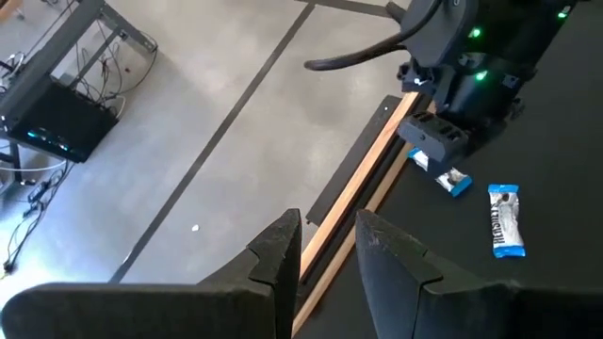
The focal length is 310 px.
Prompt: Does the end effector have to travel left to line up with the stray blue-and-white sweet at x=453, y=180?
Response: no

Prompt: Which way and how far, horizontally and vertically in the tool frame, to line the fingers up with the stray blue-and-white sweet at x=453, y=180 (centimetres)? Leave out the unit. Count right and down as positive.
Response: (19.3, 9.6)

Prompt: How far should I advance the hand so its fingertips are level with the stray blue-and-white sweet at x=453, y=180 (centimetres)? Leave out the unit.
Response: 28.9

